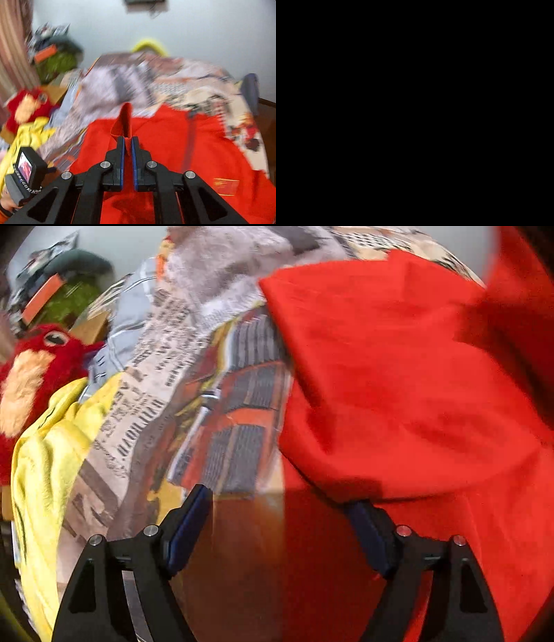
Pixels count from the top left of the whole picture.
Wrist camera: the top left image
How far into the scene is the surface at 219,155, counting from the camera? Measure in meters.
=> 0.239 meters, roughly.
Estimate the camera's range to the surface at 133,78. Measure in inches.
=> About 19.7 inches from the camera.
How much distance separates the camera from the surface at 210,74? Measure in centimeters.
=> Estimated at 49.2 centimeters.
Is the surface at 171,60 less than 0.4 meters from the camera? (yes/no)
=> No
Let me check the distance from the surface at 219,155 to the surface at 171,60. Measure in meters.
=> approx 0.504 meters
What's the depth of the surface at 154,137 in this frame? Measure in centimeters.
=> Estimated at 30.3 centimeters.
